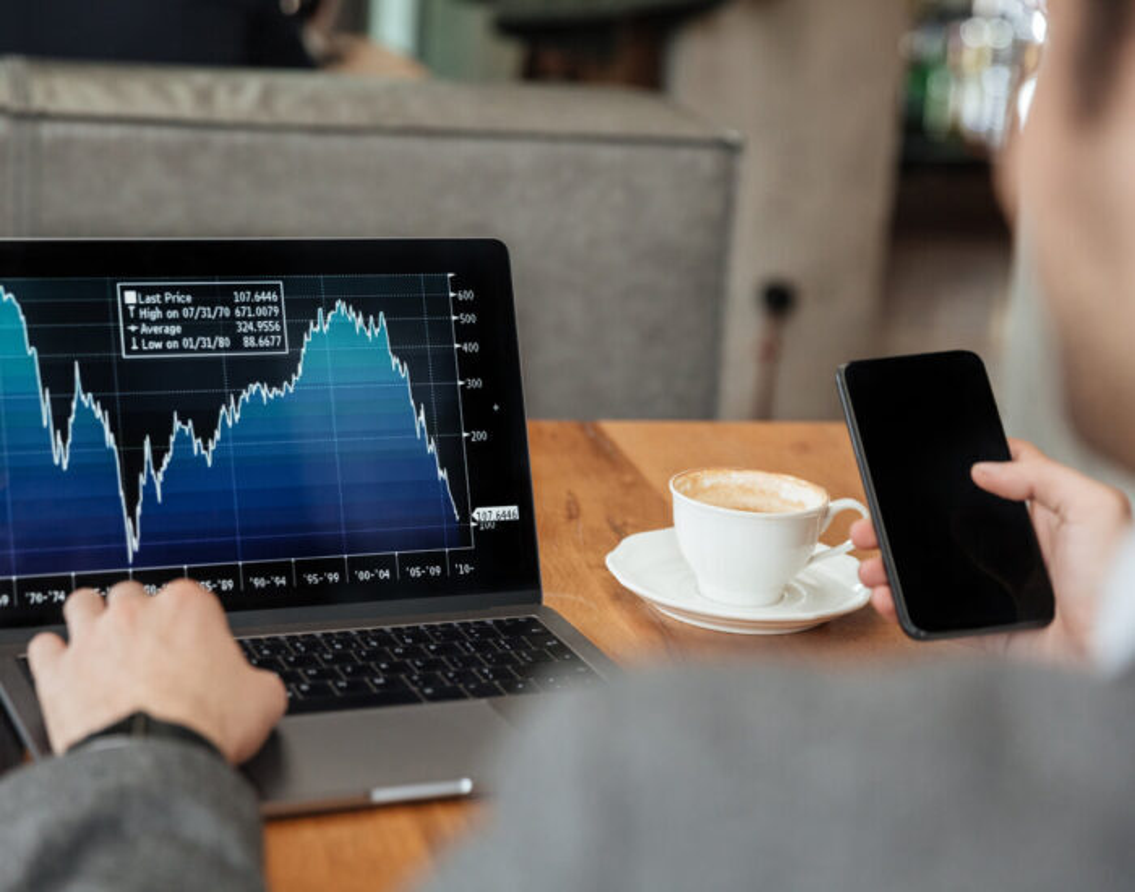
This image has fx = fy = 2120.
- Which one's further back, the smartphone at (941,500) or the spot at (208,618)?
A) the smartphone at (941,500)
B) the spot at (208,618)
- A)
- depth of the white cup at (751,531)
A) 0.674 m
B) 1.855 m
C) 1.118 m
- C)
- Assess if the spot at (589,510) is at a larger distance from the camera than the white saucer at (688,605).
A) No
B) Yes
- B)
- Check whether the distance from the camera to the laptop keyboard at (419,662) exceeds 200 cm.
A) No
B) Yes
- A)
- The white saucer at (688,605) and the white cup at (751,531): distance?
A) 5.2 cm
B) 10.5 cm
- A)
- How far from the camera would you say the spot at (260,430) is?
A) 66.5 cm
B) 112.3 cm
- B)
